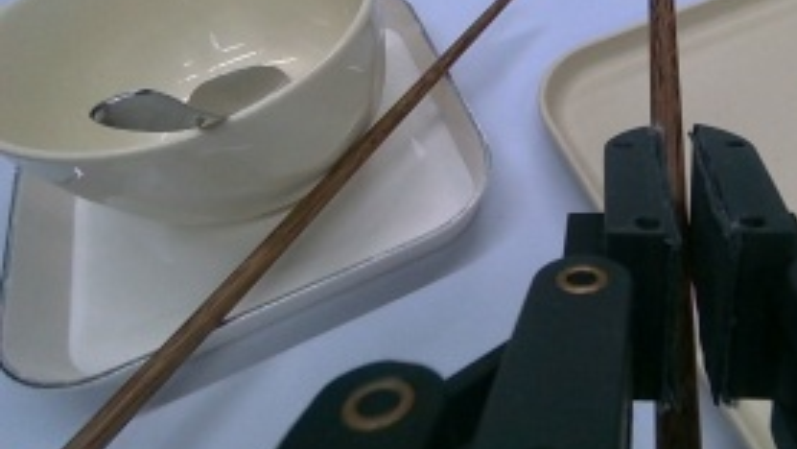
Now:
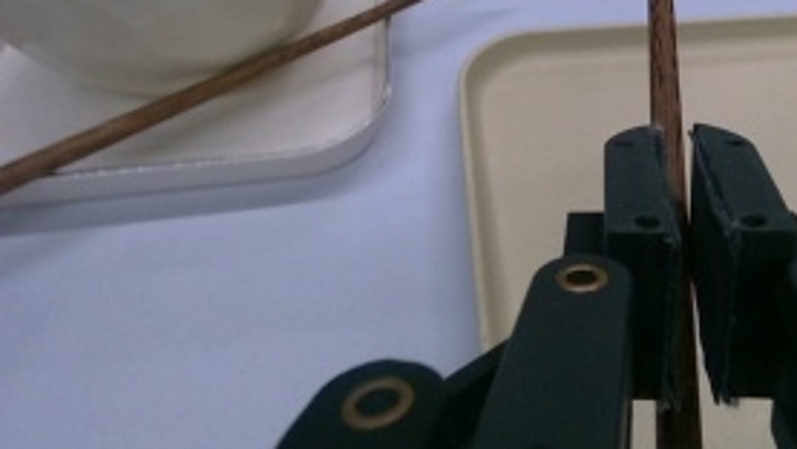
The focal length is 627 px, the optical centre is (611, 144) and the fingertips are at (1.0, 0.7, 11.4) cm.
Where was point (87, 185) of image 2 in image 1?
[252, 321]
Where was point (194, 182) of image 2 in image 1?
[344, 286]
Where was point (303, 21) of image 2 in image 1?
[376, 100]
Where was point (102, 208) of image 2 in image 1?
[268, 337]
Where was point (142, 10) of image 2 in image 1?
[252, 143]
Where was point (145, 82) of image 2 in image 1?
[259, 205]
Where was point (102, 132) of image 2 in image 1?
[250, 269]
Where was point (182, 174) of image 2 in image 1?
[336, 283]
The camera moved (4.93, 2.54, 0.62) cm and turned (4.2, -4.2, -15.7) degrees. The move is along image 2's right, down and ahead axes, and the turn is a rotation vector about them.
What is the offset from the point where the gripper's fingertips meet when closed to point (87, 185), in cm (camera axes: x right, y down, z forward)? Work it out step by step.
In image 1: (252, 321)
Lens distortion: small
Without the rotation = (252, 321) rotated by (-4.2, 4.2, 15.7) degrees = (265, 267)
Parallax in x = 265 − 87 = 178 px
Pixels from centre = 265 − 611 = -346 px
Depth = (focal length × move right − pixels from centre × move ahead) / parallax = (627 × 4.93 − (-346) × 0.62) / 178 = (3091.11 − (-214.52)) / 178 = 3305.63 / 178 = 18.6 cm
Right of the camera ≈ -15.8 cm
Down from the camera ≈ 1.2 cm
From the fingertips = (right, down, depth) − fingertips = (-15.8, 1.2, 18.6) − (1.0, 0.7, 11.4) = (-16.8, 0.5, 7.2) cm
Is that point where the fingertips would close? no
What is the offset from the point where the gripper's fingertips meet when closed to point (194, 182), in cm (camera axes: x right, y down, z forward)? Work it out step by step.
In image 1: (344, 286)
Lens distortion: small
Without the rotation = (344, 286) rotated by (-4.2, 4.2, 15.7) degrees = (359, 259)
Parallax in x = 359 − 194 = 165 px
Pixels from centre = 359 − 611 = -252 px
Depth = (focal length × move right − pixels from centre × move ahead) / parallax = (627 × 4.93 − (-252) × 0.62) / 165 = (3091.11 − (-156.24)) / 165 = 3247.35 / 165 = 19.7 cm
Right of the camera ≈ -13.3 cm
Down from the camera ≈ 1.2 cm
From the fingertips = (right, down, depth) − fingertips = (-13.3, 1.2, 19.7) − (1.0, 0.7, 11.4) = (-14.3, 0.5, 8.3) cm
Is that point where the fingertips would close? no
